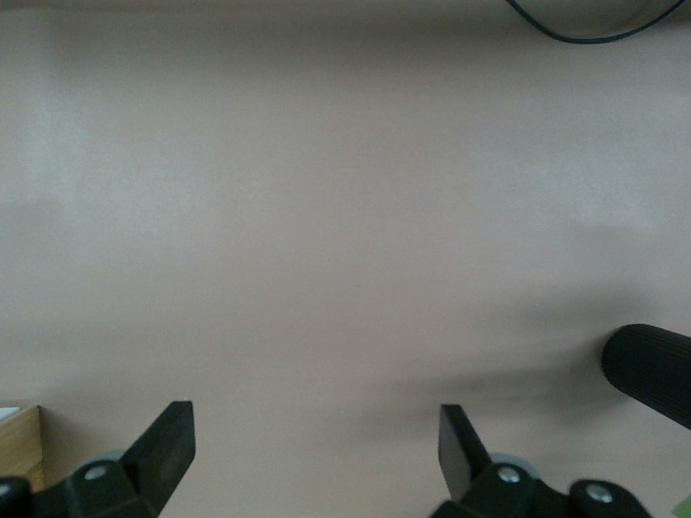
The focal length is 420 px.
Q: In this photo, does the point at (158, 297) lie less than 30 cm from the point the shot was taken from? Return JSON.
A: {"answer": false}
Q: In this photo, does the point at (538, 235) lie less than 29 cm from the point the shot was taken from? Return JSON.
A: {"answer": false}
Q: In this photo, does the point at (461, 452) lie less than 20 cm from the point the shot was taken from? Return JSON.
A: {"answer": true}
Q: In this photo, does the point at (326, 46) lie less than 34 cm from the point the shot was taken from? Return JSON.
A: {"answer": false}
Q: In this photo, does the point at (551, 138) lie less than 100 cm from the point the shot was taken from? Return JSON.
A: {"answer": true}
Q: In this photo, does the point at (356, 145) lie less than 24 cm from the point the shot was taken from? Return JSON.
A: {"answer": false}
